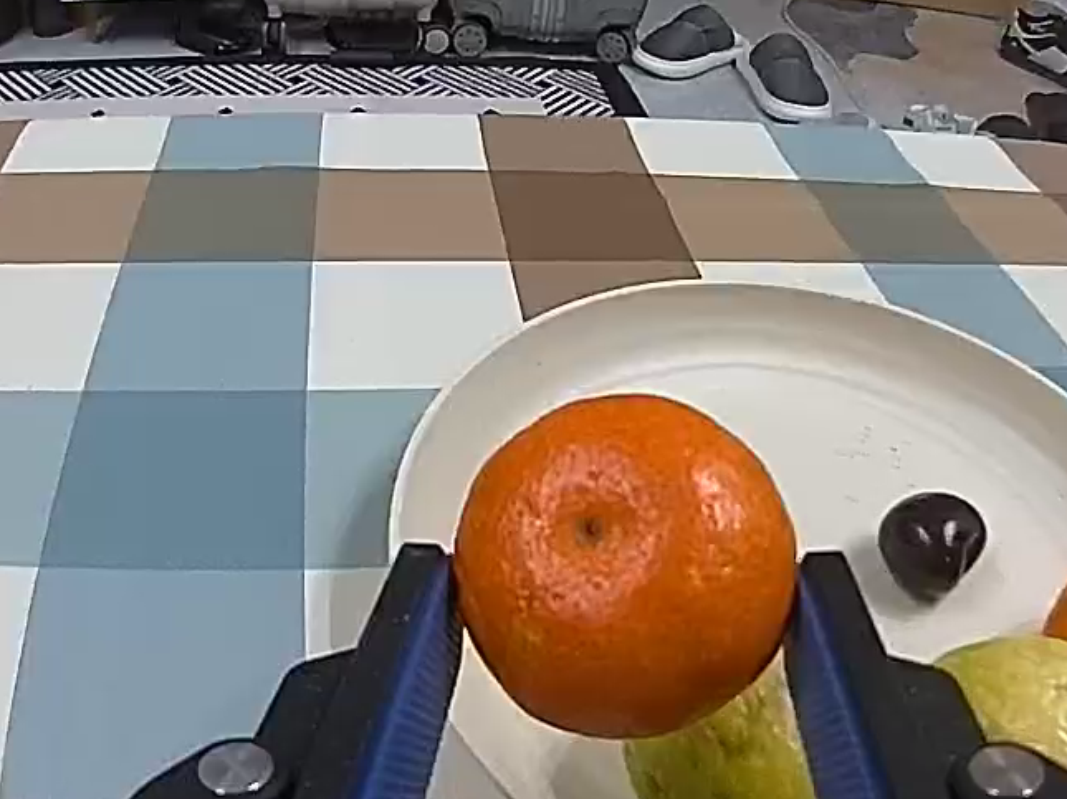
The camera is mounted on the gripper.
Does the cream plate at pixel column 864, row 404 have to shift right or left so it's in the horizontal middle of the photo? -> Left.
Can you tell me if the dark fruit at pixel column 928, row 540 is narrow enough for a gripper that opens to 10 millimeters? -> No.
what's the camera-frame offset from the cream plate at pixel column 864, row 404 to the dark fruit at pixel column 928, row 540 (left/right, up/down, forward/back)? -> Right: 0 millimeters, then down: 26 millimeters, then back: 68 millimeters.
